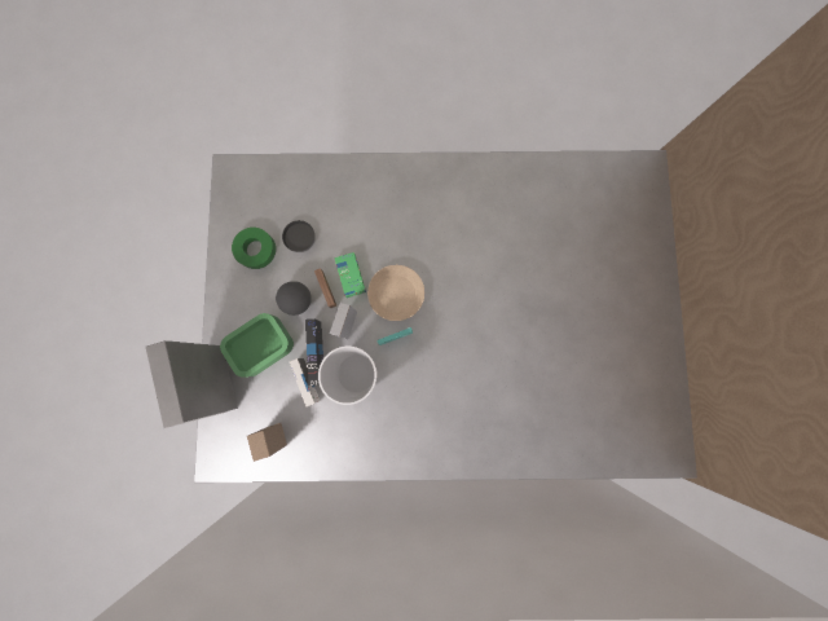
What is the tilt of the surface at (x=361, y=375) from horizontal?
0 degrees
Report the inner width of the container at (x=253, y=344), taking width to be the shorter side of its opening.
5.9 centimeters
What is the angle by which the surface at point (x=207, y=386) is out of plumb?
0 degrees
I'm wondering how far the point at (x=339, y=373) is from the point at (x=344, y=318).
11.6 centimeters
